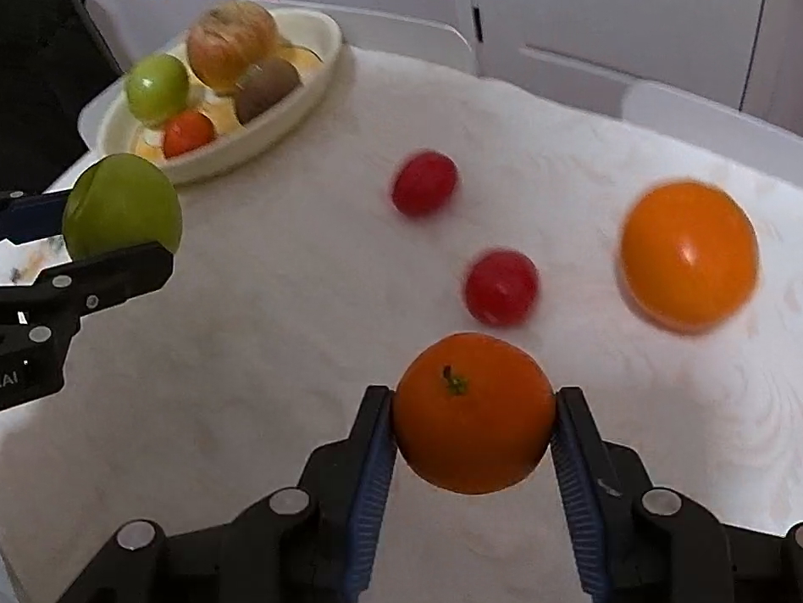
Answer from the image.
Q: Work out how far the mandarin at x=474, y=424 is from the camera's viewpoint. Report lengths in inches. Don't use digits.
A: Four inches.
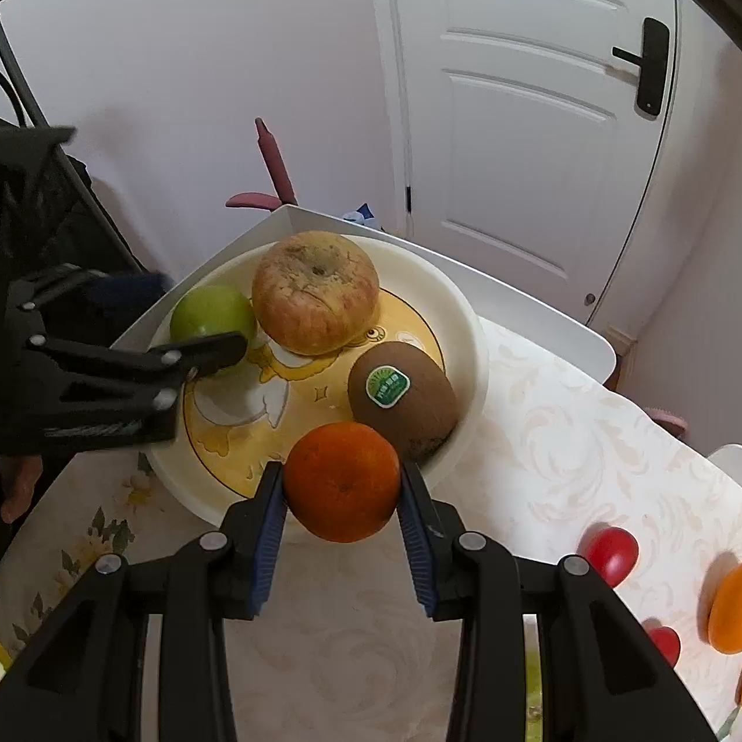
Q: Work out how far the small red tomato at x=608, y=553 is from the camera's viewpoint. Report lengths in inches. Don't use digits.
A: Five inches.
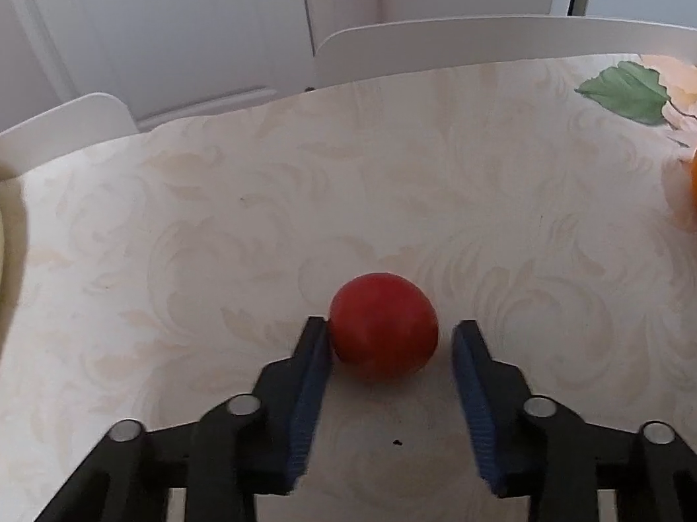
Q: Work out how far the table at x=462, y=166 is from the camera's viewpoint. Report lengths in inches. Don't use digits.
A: Seven inches.
